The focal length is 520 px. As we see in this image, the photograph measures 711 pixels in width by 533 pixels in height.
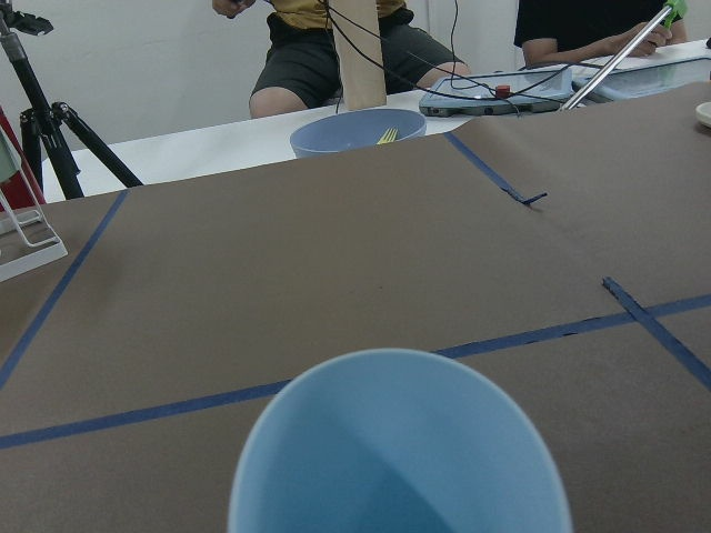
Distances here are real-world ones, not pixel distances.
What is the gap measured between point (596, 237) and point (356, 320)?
0.196 meters

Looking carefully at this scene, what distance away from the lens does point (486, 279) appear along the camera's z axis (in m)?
0.362

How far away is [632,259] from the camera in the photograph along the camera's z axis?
0.357 meters

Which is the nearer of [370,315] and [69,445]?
[69,445]

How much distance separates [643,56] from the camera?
3.915ft

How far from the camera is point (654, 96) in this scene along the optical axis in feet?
2.146

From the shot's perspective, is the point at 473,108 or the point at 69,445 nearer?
the point at 69,445

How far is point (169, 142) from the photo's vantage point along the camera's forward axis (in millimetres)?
1170

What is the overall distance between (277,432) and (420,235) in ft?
0.963

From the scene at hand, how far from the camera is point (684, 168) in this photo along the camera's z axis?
0.468 metres

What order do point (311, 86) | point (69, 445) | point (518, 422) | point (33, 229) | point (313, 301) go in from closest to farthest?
point (518, 422) < point (69, 445) < point (313, 301) < point (33, 229) < point (311, 86)

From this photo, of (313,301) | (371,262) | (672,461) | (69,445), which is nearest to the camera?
(672,461)

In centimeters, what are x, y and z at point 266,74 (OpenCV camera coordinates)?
(-23.4, -50.7, 134.6)

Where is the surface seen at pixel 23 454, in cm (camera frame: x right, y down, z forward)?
(-18.0, 10.1, 27.9)

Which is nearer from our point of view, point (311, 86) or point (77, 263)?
point (77, 263)

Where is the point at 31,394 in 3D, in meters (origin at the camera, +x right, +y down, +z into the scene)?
(-0.203, 0.078, 0.322)

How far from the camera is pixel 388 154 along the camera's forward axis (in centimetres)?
60.4

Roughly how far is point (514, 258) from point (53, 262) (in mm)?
410

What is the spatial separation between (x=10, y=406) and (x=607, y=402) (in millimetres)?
341

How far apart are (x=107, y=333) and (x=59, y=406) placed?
7.0 cm

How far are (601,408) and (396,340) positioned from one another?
0.389 feet

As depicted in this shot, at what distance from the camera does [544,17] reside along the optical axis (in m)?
1.470

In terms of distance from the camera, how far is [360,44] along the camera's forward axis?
1.119m
